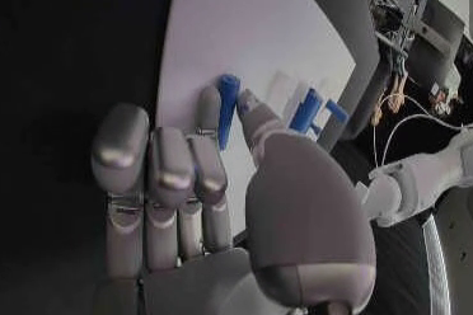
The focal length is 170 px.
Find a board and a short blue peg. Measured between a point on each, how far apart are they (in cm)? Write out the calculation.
Board: at (224, 0), depth ~ 8.7 cm
Short blue peg: at (225, 111), depth ~ 13.0 cm
Gap in the image plane ~ 4.7 cm
Depth gap = 13.0 - 8.7 = 4.3 cm
Distance = sqrt(gap in the image plane**2 + depth gap**2) = sqrt(4.7**2 + 4.3**2) = 6.4 cm
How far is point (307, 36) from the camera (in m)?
0.146
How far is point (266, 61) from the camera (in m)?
0.134
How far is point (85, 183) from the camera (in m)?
0.098
